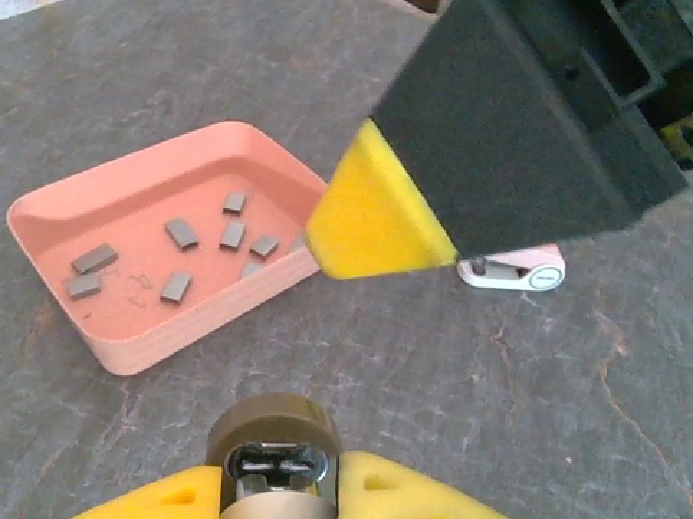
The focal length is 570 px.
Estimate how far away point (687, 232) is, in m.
0.443
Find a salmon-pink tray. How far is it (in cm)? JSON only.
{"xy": [112, 348], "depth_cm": 28.2}
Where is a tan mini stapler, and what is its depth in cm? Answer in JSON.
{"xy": [273, 429], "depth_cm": 9.2}
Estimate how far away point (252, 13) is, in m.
0.632
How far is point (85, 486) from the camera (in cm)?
27.2
